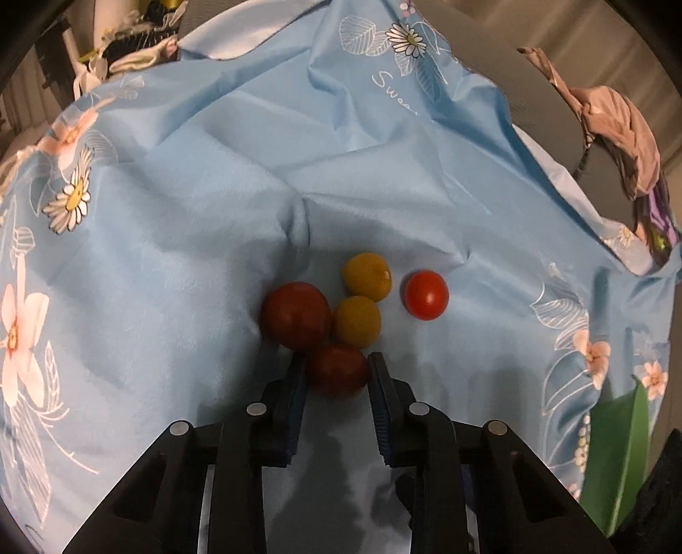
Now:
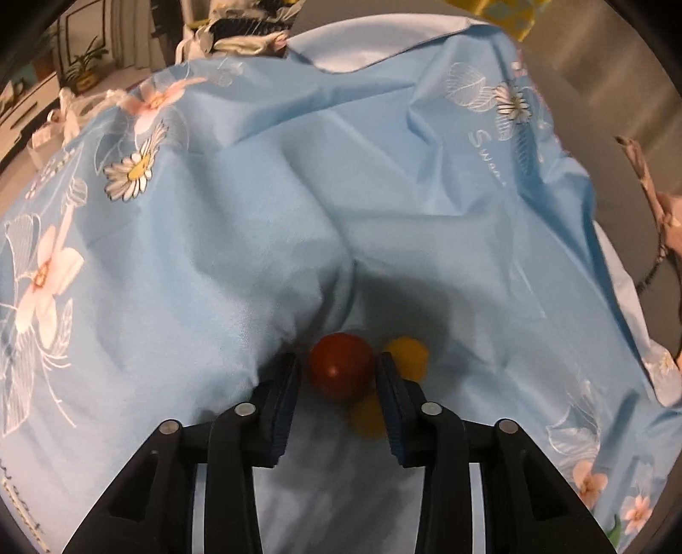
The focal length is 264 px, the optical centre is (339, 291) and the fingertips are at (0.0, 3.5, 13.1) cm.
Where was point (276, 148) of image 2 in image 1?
[200, 128]
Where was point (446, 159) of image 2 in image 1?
[356, 101]
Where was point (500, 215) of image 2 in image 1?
[421, 135]
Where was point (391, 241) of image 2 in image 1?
[329, 177]
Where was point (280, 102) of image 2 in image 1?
[189, 95]
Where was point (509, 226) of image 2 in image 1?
[431, 144]
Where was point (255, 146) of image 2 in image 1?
[179, 135]
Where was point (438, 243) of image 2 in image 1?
[372, 169]
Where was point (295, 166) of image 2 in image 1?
[223, 141]
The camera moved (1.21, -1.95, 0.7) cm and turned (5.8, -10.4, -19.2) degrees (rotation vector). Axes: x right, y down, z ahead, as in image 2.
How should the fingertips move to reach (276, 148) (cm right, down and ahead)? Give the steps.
Same point in image 1: (200, 128)
Lens distortion: too large to triangulate
Depth by eye ≈ 14.4 cm
Right of the camera ≈ -3.9 cm
Down from the camera ≈ -8.9 cm
From the fingertips = (right, down, depth) - fingertips = (-3.9, -8.9, 14.4) - (0.0, 3.5, 13.1) = (-3.9, -12.4, 1.3) cm
Would the fingertips close on that exact spot? no
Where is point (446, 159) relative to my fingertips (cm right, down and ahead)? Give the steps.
Same point in image 1: (356, 101)
Lens distortion: too large to triangulate
Depth by eye ≈ 21.1 cm
Right of the camera ≈ 10.1 cm
Down from the camera ≈ -12.5 cm
From the fingertips = (right, down, depth) - fingertips = (10.1, -12.5, 21.1) - (0.0, 3.5, 13.1) = (10.1, -16.0, 8.0) cm
Would the fingertips close on that exact spot? no
